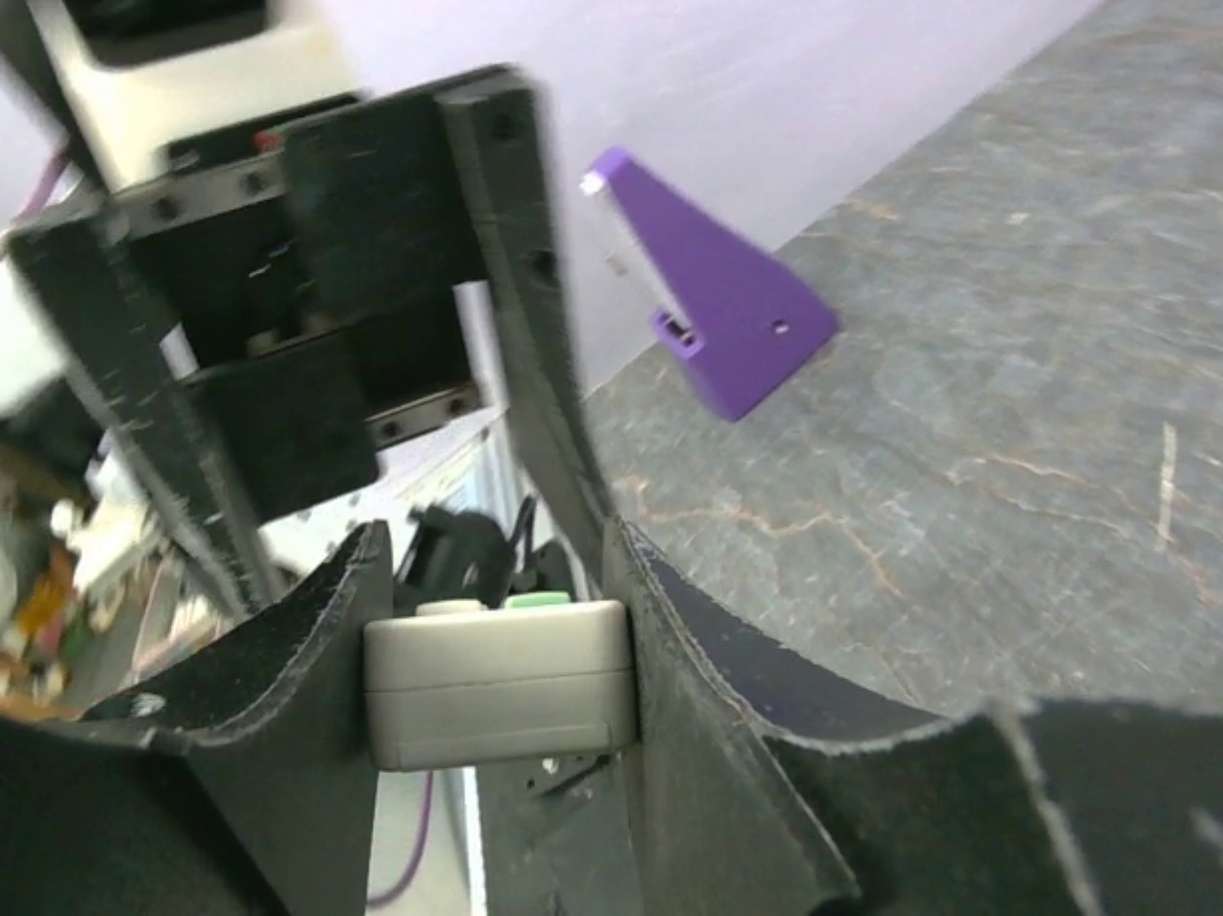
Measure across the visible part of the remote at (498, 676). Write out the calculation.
Physical span ≈ 1.8 cm
Edges: (493, 611), (505, 760)
Span in the image = √((505 - 493)² + (760 - 611)²) = 149 px
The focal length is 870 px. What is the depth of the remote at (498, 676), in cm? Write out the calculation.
Distance from the camera = focal length · physical span / span in the image = 870 · 1.8 / 149 = 10.5 cm
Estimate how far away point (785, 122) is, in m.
0.717
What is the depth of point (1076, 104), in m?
0.588
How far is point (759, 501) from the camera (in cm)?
57.0
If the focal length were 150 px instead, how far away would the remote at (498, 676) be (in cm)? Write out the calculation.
Distance from the camera = focal length · physical span / span in the image = 150 · 1.8 / 149 = 1.8 cm
